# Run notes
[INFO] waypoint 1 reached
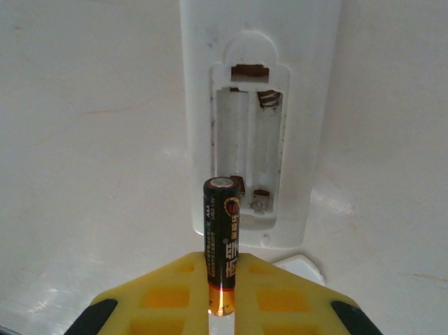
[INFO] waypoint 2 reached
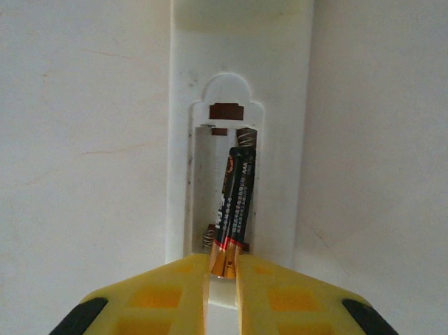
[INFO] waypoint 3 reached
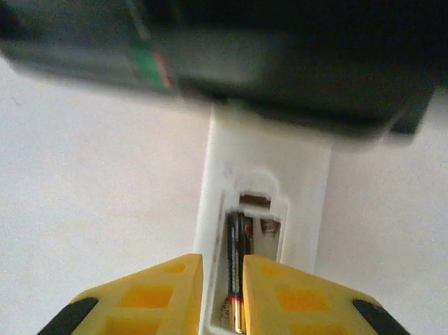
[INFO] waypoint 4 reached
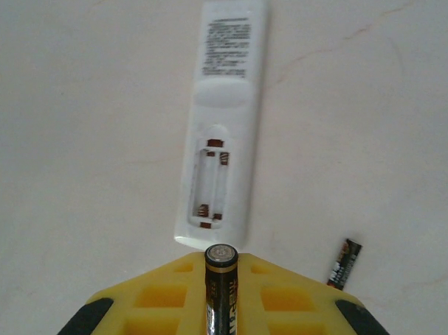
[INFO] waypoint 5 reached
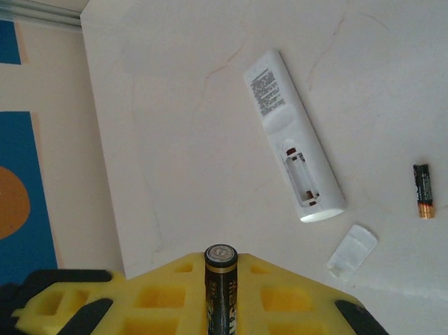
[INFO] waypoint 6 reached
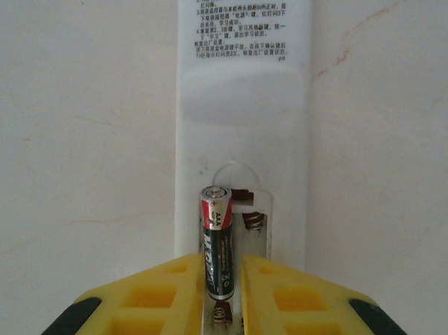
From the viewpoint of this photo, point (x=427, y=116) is 10.6 cm away.
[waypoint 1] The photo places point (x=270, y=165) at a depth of 10.5 cm.
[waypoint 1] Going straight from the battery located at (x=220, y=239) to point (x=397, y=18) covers 8.7 cm.
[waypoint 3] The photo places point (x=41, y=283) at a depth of 16.5 cm.
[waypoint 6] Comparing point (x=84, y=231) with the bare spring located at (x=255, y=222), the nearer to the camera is the bare spring located at (x=255, y=222).
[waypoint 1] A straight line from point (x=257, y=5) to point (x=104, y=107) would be 8.3 cm long.
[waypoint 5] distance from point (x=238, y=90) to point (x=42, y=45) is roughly 58.8 cm
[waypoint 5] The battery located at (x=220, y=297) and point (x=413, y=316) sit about 25.0 cm from each other.
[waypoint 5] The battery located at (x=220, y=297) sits 8.6 cm from the camera.
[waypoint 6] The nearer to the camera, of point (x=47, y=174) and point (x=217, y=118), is point (x=217, y=118).
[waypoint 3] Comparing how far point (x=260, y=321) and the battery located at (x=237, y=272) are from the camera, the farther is the battery located at (x=237, y=272).
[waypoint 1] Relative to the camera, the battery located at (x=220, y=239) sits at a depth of 7.9 cm.
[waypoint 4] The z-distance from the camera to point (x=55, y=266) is 24.7 cm.
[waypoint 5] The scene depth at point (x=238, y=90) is 35.9 cm.
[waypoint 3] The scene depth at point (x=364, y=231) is 11.5 cm.
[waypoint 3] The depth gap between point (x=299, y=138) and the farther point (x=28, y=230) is 6.3 cm.
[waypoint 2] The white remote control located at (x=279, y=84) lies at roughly 9.0 cm from the camera.
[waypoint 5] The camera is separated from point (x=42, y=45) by 67.8 cm.
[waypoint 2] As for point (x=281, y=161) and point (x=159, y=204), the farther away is point (x=159, y=204).
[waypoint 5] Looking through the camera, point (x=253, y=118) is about 34.9 cm away.
